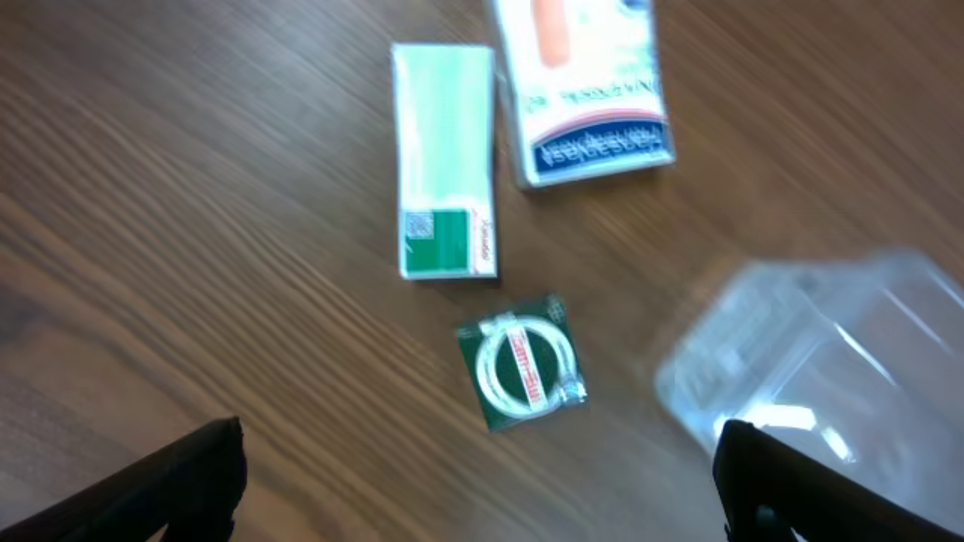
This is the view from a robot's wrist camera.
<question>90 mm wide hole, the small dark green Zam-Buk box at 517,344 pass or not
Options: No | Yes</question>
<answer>Yes</answer>
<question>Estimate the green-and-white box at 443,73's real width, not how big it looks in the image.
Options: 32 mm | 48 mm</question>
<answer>48 mm</answer>
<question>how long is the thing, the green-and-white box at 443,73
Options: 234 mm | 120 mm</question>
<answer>120 mm</answer>
